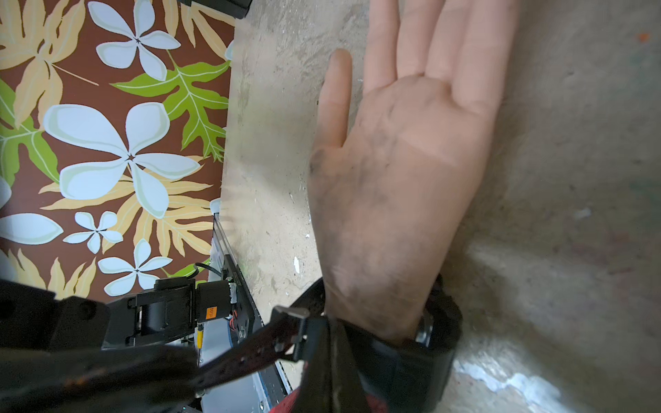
pixel [298, 173] depth value	10.2 inches
camera distance difference pixel [119, 288] vs pixel [559, 258]	20.4 inches
distance camera to pixel [500, 310]	4.0 inches
est. distance pixel [88, 216] to pixel [500, 310]	29.8 inches
